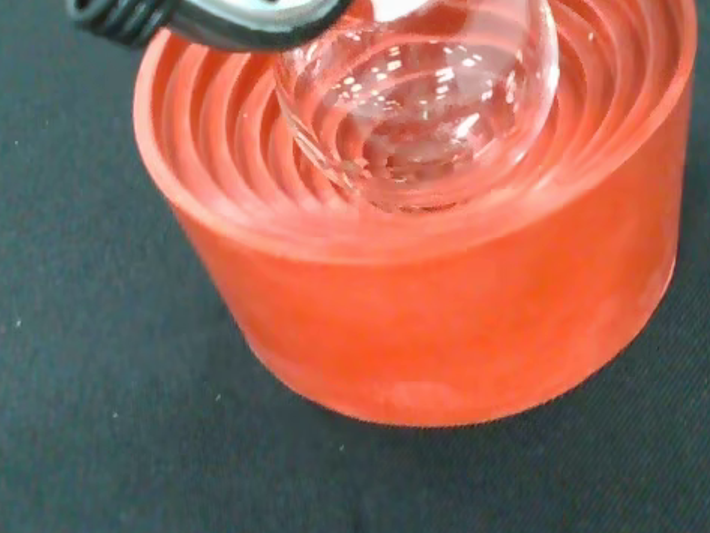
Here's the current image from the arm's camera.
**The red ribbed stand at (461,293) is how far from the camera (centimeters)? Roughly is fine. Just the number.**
13

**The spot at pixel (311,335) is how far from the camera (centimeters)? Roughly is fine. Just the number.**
15

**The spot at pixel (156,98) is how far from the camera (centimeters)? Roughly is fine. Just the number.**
16

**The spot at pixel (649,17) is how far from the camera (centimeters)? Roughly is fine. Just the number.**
15

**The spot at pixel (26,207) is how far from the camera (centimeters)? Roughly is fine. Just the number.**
22

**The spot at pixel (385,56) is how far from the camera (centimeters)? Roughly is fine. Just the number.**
15

